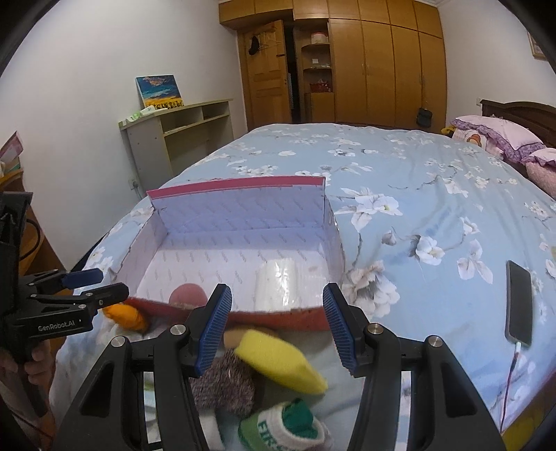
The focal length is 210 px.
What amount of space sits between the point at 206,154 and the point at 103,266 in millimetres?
2243

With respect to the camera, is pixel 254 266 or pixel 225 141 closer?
pixel 254 266

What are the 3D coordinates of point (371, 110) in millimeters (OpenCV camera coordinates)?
(1210, -1597, 2264)

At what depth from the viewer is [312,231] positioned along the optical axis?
1.029 feet

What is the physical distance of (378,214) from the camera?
1.060 feet

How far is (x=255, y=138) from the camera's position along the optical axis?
3.090 feet

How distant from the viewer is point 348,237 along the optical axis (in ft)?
0.969

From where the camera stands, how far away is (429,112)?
6.262 ft

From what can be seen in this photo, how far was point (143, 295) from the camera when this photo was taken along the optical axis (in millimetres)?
252

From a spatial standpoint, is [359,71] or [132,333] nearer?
[132,333]

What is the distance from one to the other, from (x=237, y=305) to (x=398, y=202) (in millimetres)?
348

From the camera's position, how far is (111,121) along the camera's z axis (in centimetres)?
100.6

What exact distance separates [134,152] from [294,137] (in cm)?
120.7

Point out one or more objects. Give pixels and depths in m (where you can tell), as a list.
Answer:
- cable [510,372]
- yellow sponge [281,361]: 0.117 m
- green-and-white sock [281,430]
- white roll [276,283]: 0.228 m
- blue floral bedspread [417,194]: 0.404 m
- open cardboard box [243,207]: 0.308 m

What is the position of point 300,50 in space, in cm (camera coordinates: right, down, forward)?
(33.6, -272.4, 230.9)

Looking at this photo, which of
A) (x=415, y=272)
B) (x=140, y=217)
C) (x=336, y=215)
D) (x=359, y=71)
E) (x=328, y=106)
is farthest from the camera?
(x=328, y=106)

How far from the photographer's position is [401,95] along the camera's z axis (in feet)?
6.570

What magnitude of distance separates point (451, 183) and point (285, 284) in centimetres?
54.8
